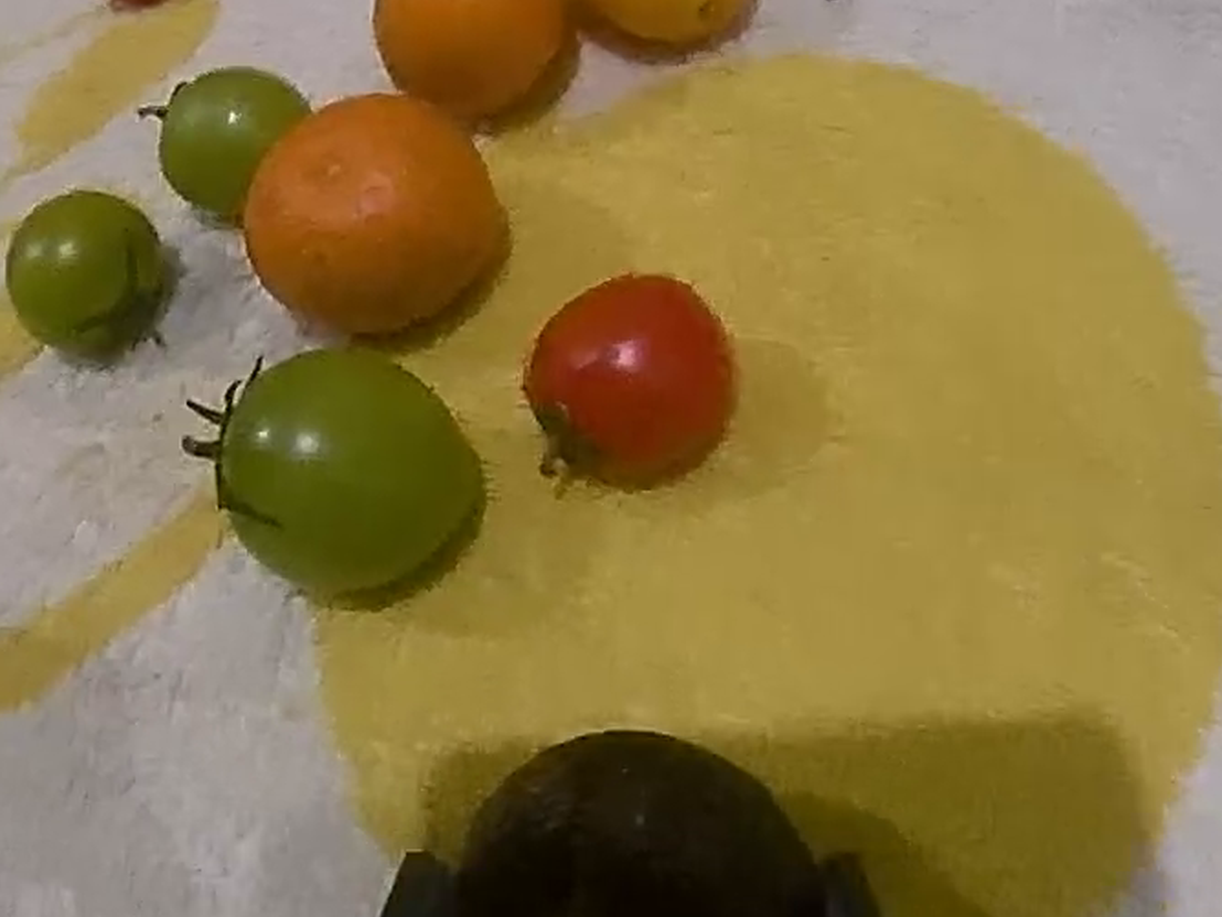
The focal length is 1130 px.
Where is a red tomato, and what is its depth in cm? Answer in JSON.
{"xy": [628, 385], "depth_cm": 14.2}
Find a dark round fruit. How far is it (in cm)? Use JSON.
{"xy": [637, 890], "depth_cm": 10.8}
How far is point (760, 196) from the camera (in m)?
0.17
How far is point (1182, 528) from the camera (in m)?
0.14
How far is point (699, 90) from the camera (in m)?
0.18
